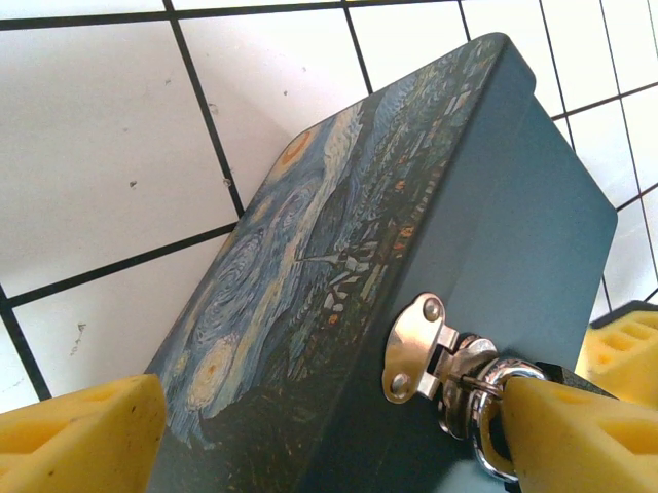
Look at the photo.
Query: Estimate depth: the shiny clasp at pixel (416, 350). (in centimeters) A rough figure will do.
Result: 8 cm
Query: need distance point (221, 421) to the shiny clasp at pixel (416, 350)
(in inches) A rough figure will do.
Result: 2 in
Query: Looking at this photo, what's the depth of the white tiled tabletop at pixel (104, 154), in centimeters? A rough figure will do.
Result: 17 cm
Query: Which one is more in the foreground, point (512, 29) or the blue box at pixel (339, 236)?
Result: the blue box at pixel (339, 236)
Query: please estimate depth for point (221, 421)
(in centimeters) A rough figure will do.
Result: 10 cm
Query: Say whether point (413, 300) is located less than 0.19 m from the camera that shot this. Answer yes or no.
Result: yes
